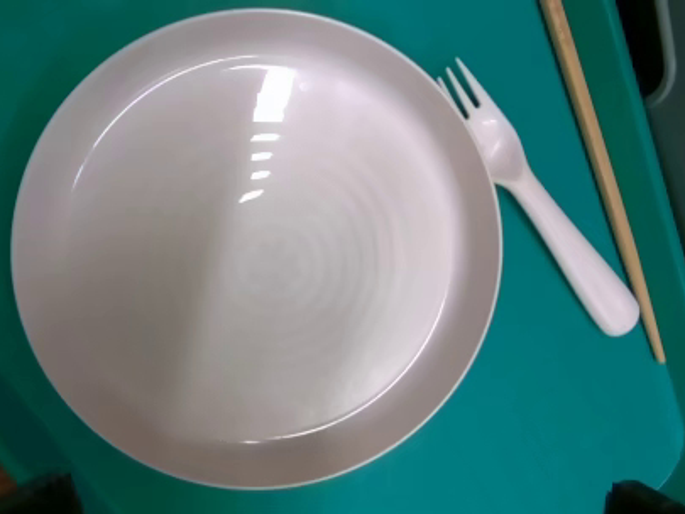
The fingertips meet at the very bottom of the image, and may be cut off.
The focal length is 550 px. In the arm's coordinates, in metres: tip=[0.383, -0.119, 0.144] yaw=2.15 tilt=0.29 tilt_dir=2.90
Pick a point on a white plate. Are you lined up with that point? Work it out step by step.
White plate: at (257, 235)
Where the gripper would land: (267, 300)
Error right in the picture ≈ -0.003 m
Error up in the picture ≈ 0.027 m
Picture right, in the arm's axes = (cos(yaw), sin(yaw)) = (cos(2.15), sin(2.15)) = (-0.547, 0.837)
Picture up, in the arm's axes = (-sin(yaw), cos(yaw)) = (-0.837, -0.547)
Move = error right · picture right + error up · picture up = -0.003 · (-0.547, 0.837) + 0.027 · (-0.837, -0.547) = (-0.021, -0.017) m
New position = tip + move = (0.383, -0.119) + (-0.021, -0.017) = (0.362, -0.136) m
Distance to move = √((-0.021)² + (-0.017)²) = 0.027 m
Lined up (within 0.02 m)? 0.027 ≥ 0.02, so no
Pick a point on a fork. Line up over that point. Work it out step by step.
Fork: at (596, 281)
Where the gripper would land: (267, 300)
Error right in the picture ≈ 0.154 m
Error up in the picture ≈ 0.003 m
Picture right, in the arm's axes = (cos(yaw), sin(yaw)) = (cos(2.15), sin(2.15)) = (-0.547, 0.837)
Picture up, in the arm's axes = (-sin(yaw), cos(yaw)) = (-0.837, -0.547)
Move = error right · picture right + error up · picture up = 0.154 · (-0.547, 0.837) + 0.003 · (-0.837, -0.547) = (-0.087, 0.127) m
New position = tip + move = (0.383, -0.119) + (-0.087, 0.127) = (0.296, 0.008) m
Distance to move = √((-0.087)² + 0.127²) = 0.154 m
Lined up already (within 0.02 m)? 0.154 ≥ 0.02, so no
